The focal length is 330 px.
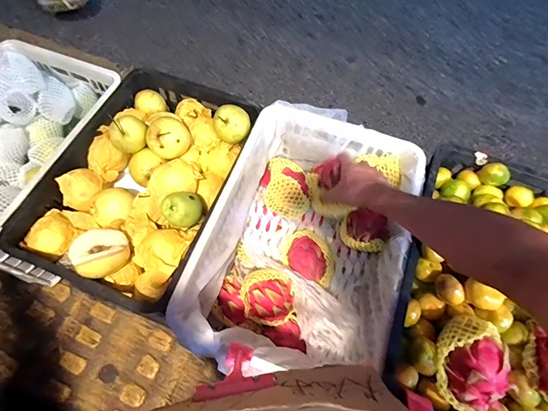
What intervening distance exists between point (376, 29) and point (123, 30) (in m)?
1.154

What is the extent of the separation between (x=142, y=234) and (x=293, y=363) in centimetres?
35.1

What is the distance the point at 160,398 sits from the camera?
2.351 ft

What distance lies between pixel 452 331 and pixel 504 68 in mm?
1421

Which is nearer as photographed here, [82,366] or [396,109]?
[82,366]

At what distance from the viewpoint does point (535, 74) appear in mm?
1484

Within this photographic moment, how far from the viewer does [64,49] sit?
4.530ft

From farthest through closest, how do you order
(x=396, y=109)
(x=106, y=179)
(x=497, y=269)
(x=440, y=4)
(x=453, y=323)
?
(x=440, y=4) → (x=396, y=109) → (x=106, y=179) → (x=453, y=323) → (x=497, y=269)

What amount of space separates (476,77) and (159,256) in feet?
4.924

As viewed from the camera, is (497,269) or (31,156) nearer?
(497,269)

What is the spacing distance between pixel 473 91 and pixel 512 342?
116.0cm

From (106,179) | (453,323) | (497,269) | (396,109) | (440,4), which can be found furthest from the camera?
(440,4)

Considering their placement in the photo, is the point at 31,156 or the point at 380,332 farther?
the point at 31,156

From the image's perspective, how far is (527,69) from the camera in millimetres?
1494

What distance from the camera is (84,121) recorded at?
693 millimetres

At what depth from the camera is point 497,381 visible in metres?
0.484

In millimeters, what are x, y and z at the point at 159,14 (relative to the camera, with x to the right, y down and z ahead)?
(-534, -883, 1488)

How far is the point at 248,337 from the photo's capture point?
0.593 meters

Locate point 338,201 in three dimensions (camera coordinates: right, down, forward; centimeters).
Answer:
(12.1, -0.7, 63.9)

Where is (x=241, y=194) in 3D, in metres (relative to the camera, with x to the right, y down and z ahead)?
(-0.070, -0.022, 0.688)

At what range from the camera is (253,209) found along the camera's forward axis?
720 mm

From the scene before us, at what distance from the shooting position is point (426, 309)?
572mm

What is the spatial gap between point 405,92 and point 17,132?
1331mm
